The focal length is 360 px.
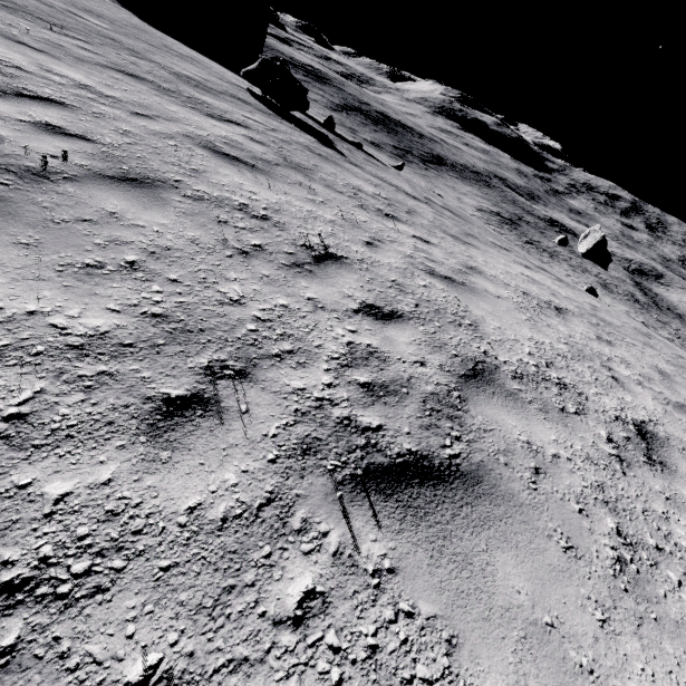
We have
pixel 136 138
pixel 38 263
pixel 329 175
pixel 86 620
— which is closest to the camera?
pixel 86 620

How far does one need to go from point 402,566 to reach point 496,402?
198 centimetres

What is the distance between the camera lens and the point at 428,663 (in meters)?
1.46

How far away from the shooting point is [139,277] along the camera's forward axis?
2.71 m

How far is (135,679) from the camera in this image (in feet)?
3.71

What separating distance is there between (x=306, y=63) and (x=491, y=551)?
97619mm

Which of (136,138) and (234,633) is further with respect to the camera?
(136,138)

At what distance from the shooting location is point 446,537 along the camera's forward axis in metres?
1.95

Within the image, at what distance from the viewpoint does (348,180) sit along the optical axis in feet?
28.2

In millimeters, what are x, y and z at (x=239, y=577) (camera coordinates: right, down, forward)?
(-414, 936, 1442)

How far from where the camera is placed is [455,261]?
6.98m

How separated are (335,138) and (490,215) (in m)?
46.2

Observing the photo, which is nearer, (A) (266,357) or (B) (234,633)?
(B) (234,633)

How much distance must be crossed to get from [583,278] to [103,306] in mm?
57469

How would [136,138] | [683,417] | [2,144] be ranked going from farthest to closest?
[683,417], [136,138], [2,144]

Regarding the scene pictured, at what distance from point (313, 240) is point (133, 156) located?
91.8 inches

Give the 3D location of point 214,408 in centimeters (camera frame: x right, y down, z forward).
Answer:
(-72, 37, 203)

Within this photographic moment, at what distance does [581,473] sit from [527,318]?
347 cm

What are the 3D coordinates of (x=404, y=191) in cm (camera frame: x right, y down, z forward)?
(196, -484, 1129)

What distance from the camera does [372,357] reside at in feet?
10.0

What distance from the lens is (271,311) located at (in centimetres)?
302

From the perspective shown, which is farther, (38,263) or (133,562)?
(38,263)

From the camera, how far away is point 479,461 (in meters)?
2.54
